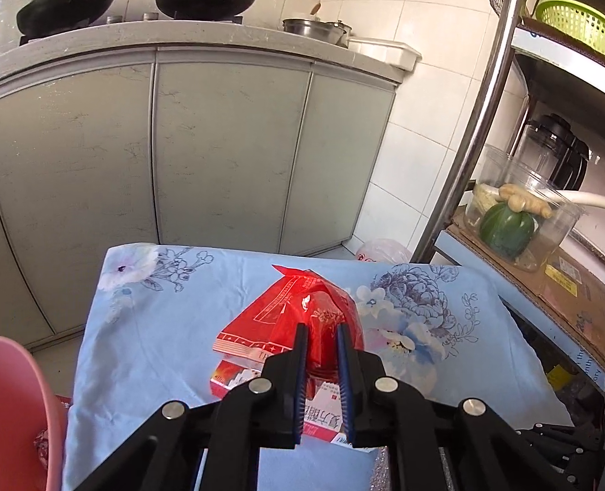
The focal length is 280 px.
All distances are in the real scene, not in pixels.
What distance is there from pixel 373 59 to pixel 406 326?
2.558ft

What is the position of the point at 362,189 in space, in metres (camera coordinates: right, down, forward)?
(0.232, -0.220, 1.070)

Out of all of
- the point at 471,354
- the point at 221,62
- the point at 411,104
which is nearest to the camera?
the point at 471,354

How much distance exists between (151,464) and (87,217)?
652 millimetres

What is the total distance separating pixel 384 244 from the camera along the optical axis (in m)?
1.00

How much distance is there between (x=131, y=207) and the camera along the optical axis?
1.865 feet

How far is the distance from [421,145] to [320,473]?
94.0 cm

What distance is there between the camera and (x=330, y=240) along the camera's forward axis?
1.14 m

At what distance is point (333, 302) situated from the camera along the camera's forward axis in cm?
14.1

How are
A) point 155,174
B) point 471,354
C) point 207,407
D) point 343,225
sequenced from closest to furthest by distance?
point 207,407, point 471,354, point 155,174, point 343,225

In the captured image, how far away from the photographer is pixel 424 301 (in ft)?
1.09

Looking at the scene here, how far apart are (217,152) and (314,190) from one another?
0.37 metres

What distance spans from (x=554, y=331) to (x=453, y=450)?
0.44m

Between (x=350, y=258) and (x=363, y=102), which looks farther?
(x=350, y=258)

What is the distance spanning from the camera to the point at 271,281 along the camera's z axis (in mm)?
312

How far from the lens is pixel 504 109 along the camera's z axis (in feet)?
1.91

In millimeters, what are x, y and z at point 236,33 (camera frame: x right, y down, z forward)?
(-149, -448, 465)

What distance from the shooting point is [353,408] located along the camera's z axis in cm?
6.8

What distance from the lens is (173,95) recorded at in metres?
0.49

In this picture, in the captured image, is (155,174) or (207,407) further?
(155,174)

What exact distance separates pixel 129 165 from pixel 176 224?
0.21m

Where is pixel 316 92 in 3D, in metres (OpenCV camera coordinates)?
(0.031, -0.418, 0.692)

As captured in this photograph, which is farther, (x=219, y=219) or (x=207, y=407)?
(x=219, y=219)
